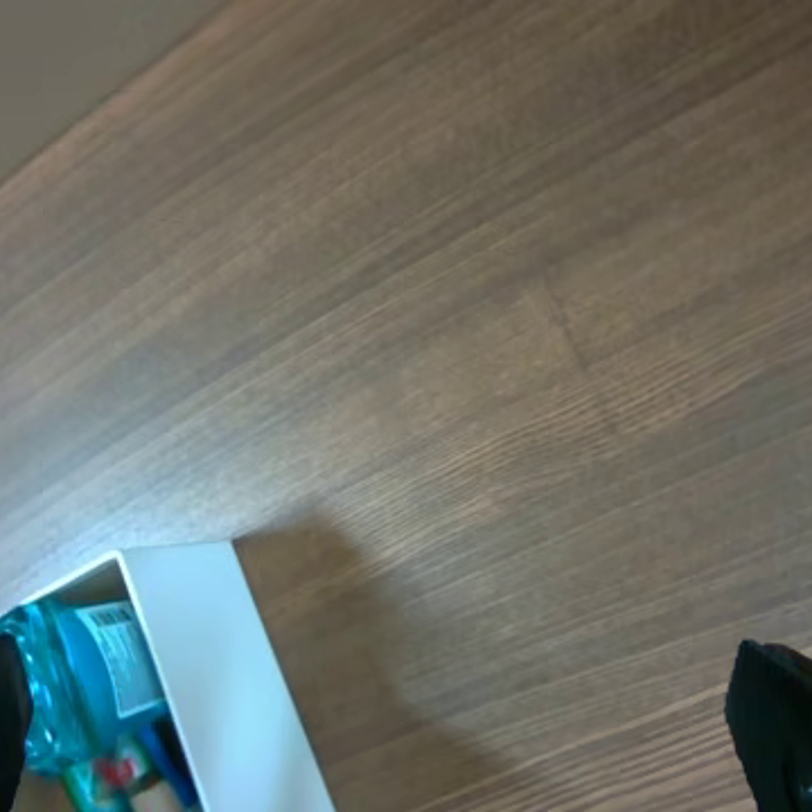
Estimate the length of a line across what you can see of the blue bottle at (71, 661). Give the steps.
Physical size ≈ 7.5 cm
Opposite edges: (51, 599), (102, 751)
Size in pixels = √((102 − 51)² + (751 − 599)²) = 160 px
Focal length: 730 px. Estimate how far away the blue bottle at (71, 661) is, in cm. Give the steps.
Distance = focal length × physical size / size in pixels = 730 × 7.5 / 160 = 34.2 cm
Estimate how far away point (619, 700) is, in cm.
35.9
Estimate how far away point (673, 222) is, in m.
0.380
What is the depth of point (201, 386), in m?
0.462
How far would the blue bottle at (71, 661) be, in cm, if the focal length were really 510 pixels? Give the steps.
Distance = focal length × physical size / size in pixels = 510 × 7.5 / 160 = 23.9 cm
